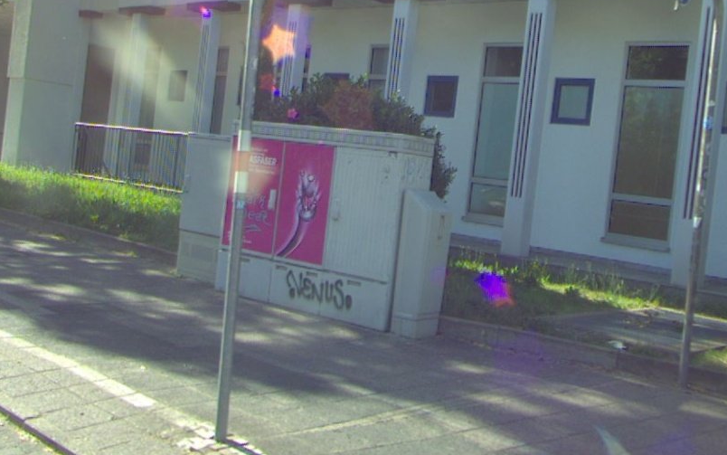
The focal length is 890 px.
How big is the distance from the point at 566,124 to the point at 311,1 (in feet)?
15.5

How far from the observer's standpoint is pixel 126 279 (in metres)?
8.96

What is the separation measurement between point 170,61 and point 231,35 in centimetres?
203

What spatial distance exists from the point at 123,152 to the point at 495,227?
28.1 feet

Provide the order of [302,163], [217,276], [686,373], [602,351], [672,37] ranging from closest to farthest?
[686,373], [602,351], [302,163], [217,276], [672,37]

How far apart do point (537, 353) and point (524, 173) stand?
5.04m

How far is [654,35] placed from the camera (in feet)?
39.8

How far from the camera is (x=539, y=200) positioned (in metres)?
13.3

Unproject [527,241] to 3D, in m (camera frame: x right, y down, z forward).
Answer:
(2.23, 0.17, 12.17)

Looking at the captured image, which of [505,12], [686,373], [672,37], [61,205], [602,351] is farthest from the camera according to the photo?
[505,12]

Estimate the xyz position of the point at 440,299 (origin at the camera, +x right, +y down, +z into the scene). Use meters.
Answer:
(0.66, 0.58, 7.62)

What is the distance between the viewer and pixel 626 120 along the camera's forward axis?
40.9 feet

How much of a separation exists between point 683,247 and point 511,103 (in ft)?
13.1

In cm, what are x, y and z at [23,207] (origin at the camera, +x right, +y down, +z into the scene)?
(-487, -28, 1269)

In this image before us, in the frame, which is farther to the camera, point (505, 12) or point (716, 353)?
point (505, 12)

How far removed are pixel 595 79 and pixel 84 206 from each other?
727 centimetres

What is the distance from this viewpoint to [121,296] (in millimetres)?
7971

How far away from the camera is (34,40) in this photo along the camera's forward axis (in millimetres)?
19005

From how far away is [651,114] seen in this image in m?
12.2

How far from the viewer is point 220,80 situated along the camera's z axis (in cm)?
1854

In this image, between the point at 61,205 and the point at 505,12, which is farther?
the point at 505,12

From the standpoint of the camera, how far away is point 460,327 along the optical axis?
7703 millimetres
